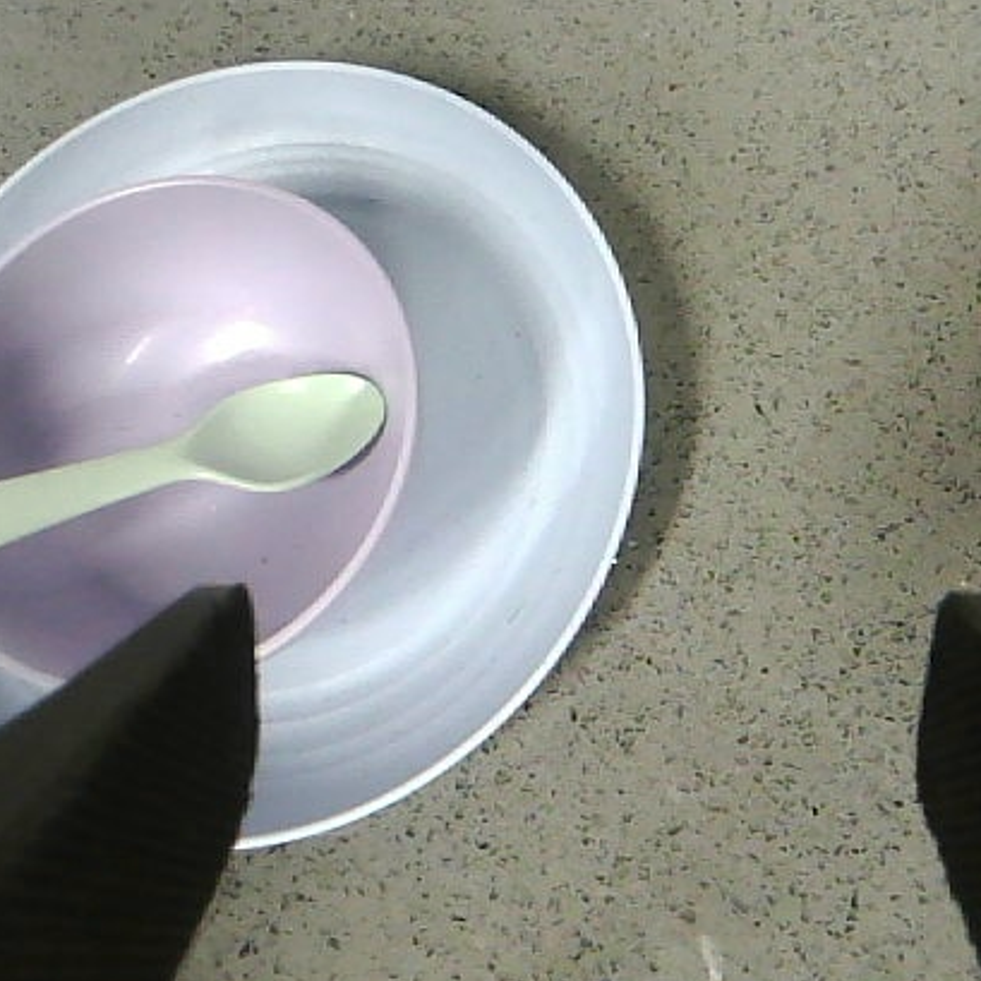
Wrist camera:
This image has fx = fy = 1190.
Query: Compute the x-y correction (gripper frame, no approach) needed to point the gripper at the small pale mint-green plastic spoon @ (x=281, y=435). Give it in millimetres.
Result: 88mm to the left, then 64mm down.
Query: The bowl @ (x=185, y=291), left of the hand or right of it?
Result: Left.
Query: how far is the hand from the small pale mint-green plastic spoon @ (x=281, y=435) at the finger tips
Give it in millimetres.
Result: 229mm.
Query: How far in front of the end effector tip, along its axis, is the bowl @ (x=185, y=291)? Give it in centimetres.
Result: 23.2cm.
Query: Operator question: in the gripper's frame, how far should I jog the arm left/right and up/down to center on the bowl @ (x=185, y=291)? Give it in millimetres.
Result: 120mm to the left, then 32mm down.
